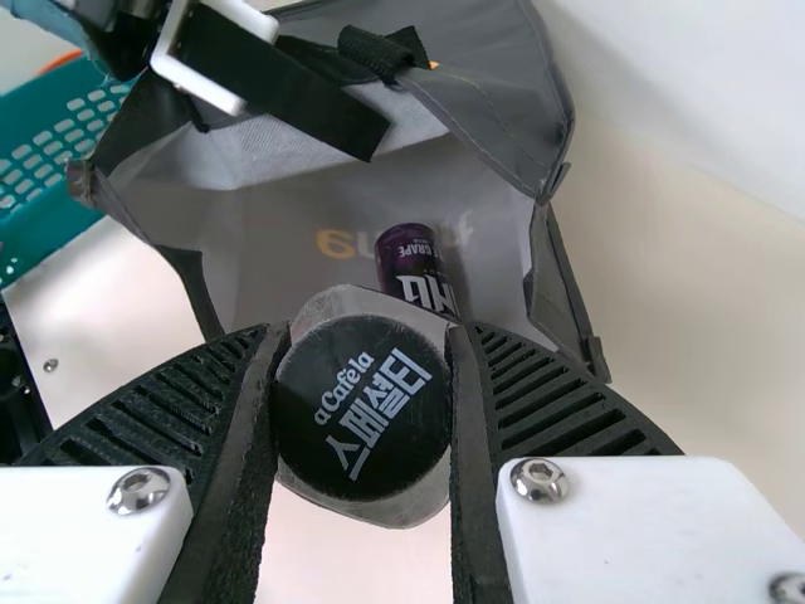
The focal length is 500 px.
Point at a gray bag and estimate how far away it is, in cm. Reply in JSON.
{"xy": [264, 217], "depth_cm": 42.4}
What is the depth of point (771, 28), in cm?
33.2
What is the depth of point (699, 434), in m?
0.342
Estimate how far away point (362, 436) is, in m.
0.101
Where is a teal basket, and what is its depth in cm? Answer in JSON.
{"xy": [54, 118], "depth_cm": 68.3}
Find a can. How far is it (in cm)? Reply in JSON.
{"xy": [411, 276], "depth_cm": 36.8}
